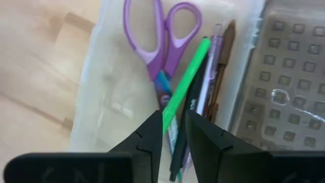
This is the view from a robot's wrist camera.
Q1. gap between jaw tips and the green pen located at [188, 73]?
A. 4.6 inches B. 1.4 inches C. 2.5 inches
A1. C

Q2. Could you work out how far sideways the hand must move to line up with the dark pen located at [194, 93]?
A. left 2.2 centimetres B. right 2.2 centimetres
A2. B

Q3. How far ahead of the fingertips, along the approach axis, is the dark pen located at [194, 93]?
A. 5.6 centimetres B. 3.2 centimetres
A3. A

